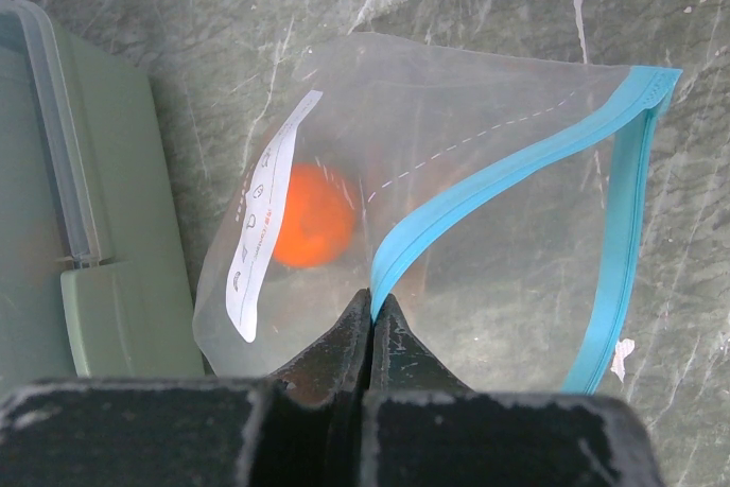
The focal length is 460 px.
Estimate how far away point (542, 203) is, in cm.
34.0
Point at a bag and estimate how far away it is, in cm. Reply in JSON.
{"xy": [403, 197], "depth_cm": 34.5}
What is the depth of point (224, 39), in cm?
37.4
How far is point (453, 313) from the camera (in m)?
0.362
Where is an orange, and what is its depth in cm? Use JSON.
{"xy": [322, 201], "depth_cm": 31.9}
